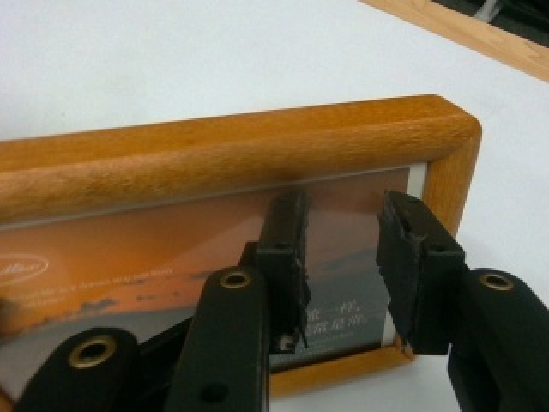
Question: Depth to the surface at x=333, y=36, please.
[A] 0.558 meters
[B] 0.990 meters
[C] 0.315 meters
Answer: [C]

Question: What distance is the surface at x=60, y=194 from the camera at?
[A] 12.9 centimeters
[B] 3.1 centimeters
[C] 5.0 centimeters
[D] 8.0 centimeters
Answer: [D]

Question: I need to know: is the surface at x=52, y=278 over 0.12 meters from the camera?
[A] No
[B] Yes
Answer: [A]

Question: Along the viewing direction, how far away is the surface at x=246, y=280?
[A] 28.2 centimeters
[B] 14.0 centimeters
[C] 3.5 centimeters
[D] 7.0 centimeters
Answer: [D]

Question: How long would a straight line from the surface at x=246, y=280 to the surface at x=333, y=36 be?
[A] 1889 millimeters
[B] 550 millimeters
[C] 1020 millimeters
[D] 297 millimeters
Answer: [D]

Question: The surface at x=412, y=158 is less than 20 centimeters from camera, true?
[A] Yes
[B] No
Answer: [A]

